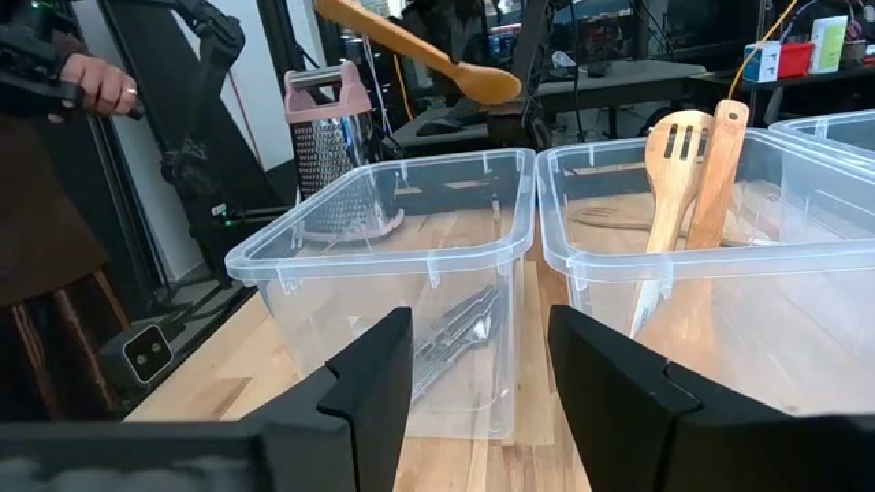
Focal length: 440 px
Q: Check: the pale wooden utensil at pixel (678, 335) lies to the left of the end effector?
A) No
B) Yes
A: A) No
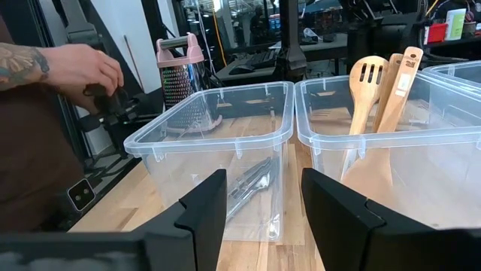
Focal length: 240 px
Q: Check: the wooden spatula at pixel (368, 178) lies to the left of the end effector?
A) No
B) Yes
A: A) No
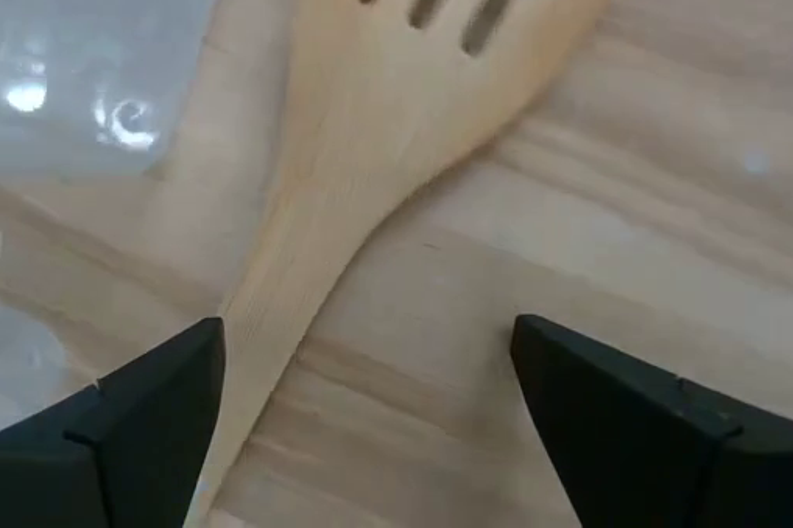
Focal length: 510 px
Q: Check: the pale wooden spatula at pixel (433, 45) lies to the left of the end effector?
A) No
B) Yes
A: A) No
